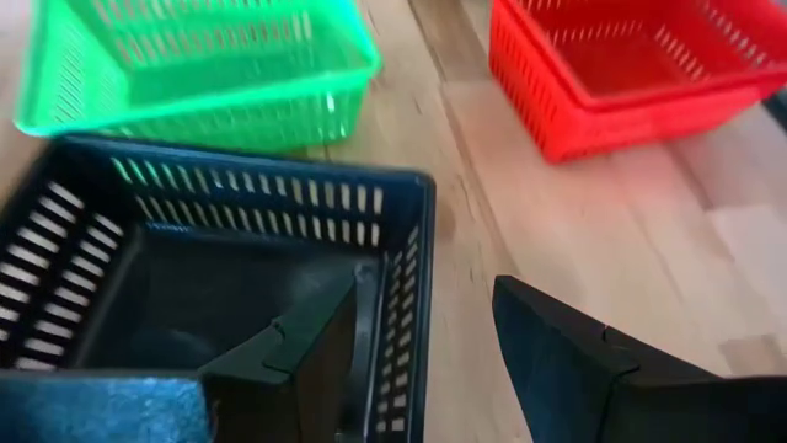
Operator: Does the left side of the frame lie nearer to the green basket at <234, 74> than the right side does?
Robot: Yes
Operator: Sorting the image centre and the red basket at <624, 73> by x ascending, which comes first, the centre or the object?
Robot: The centre
